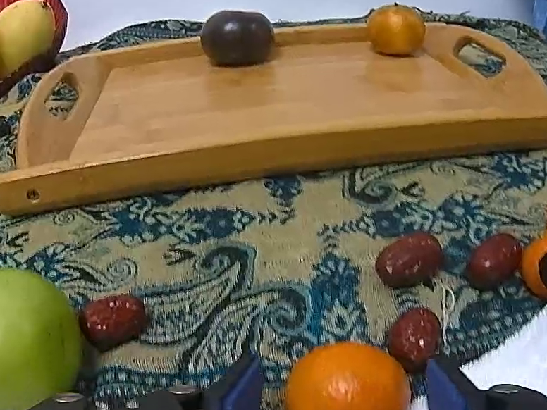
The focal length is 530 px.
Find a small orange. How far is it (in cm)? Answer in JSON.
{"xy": [395, 31], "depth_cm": 43.9}
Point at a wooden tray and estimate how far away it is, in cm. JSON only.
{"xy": [279, 153], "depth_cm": 28.5}
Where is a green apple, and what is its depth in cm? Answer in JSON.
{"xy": [10, 342], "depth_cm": 14.9}
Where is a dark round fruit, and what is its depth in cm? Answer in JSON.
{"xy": [237, 36], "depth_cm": 41.9}
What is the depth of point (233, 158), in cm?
28.0
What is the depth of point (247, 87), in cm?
39.4
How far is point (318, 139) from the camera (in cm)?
28.6
